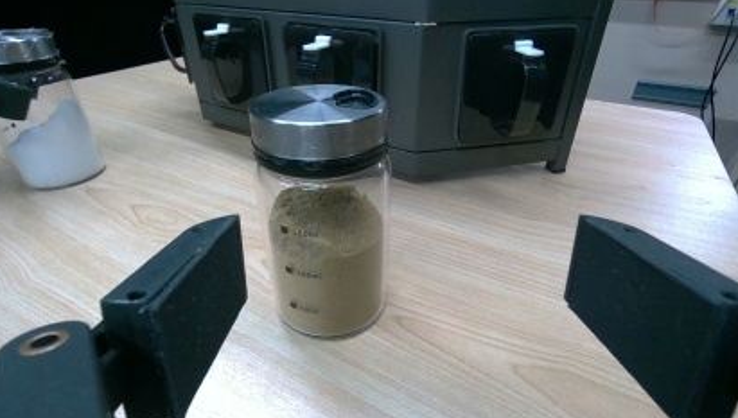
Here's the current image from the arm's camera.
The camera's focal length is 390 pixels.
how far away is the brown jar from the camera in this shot ~0.161m.
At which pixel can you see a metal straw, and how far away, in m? Not in the image.
